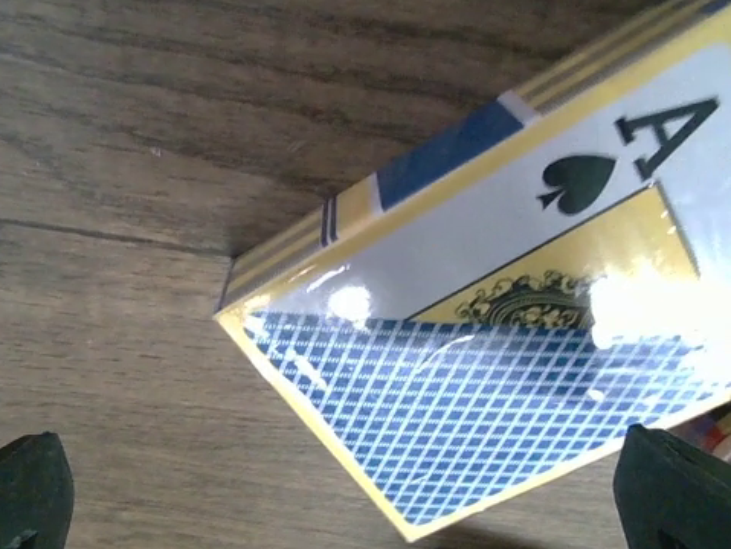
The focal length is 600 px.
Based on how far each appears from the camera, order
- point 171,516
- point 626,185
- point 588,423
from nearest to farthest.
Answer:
point 626,185
point 588,423
point 171,516

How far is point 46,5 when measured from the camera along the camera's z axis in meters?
0.09

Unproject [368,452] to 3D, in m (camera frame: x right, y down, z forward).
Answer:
(0.000, 0.033, 0.113)

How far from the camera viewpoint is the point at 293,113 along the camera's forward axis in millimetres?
103

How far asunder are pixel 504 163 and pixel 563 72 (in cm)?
2.0

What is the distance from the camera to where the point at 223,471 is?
0.461 ft

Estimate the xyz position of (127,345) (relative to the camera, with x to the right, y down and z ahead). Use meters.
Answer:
(-0.050, 0.015, 0.124)

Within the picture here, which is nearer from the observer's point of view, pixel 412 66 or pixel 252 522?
pixel 412 66

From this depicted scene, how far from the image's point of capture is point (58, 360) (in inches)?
4.94

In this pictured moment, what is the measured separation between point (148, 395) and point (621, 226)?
0.330ft

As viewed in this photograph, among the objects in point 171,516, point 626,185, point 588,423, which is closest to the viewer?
point 626,185

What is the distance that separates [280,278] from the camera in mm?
96

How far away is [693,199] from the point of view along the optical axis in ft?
0.30

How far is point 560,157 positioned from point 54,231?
0.303ft

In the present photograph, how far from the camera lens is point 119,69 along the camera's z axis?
3.91 inches

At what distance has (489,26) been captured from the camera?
97 millimetres

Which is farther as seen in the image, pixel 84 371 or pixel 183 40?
pixel 84 371

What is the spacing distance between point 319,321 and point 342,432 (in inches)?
0.95

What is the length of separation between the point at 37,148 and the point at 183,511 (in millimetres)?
92

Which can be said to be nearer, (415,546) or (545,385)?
(545,385)

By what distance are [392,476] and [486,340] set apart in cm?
3.4

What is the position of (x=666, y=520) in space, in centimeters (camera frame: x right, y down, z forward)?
(4.1, 3.4, 8.4)

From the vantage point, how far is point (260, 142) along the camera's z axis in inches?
4.16
